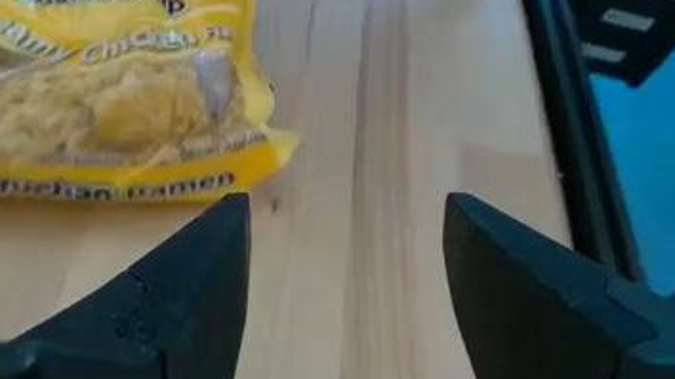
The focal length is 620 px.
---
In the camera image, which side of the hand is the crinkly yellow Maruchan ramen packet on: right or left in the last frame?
left
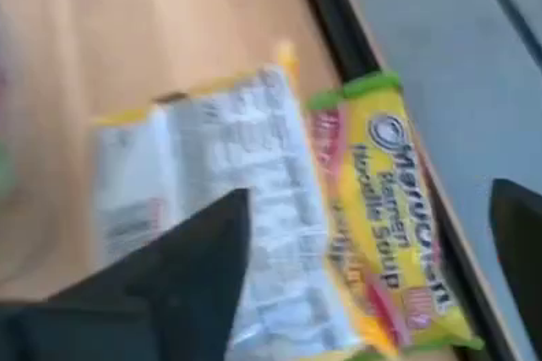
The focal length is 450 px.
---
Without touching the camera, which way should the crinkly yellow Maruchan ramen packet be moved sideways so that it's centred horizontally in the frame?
left
